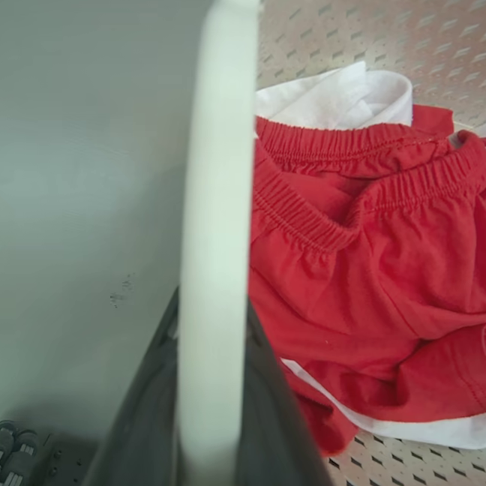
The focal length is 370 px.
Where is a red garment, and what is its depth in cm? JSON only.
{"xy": [401, 278], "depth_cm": 18.6}
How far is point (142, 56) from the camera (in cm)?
20.3
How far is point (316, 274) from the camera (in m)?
0.182
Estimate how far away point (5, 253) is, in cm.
20.1
